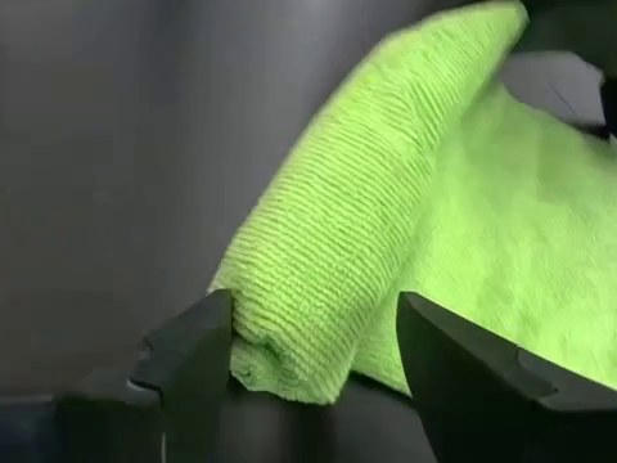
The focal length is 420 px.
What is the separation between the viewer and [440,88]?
0.455ft

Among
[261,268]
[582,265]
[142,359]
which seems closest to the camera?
[142,359]

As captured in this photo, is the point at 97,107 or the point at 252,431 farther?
the point at 97,107

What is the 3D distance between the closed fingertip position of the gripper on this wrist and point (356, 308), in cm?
1.0

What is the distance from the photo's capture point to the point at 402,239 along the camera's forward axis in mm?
123

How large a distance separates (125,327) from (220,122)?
0.285ft

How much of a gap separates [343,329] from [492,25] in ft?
0.427

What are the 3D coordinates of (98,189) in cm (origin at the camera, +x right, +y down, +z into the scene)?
(-7.5, -1.5, 14.4)

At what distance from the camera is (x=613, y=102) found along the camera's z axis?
20.1 cm

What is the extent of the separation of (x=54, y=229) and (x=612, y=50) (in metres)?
0.218

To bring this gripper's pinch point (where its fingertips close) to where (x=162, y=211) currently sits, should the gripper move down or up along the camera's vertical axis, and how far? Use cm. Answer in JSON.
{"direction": "up", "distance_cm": 2.6}

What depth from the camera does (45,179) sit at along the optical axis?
14.1 cm

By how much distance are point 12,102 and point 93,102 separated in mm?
29

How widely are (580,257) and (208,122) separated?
0.157 meters

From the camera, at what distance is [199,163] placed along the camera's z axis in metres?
0.157

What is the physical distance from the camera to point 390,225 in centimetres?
11.9

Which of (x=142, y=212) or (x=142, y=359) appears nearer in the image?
(x=142, y=359)

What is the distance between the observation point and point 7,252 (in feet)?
0.421

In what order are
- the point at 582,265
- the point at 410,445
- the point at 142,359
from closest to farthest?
the point at 142,359
the point at 410,445
the point at 582,265

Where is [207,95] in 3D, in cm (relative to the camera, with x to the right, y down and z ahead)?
(-4.2, -5.6, 17.1)

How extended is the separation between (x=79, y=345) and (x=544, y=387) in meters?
0.121

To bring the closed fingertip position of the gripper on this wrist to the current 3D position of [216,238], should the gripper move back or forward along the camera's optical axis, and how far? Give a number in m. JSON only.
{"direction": "forward", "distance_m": 0.037}

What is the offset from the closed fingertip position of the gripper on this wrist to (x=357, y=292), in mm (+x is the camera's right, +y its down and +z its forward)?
(10, -3, 3)

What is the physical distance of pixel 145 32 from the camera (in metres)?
0.178

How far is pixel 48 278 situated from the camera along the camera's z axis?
12.8cm

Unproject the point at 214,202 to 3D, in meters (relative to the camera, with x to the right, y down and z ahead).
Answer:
(-0.035, -0.011, 0.152)

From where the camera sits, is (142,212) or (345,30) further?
(345,30)
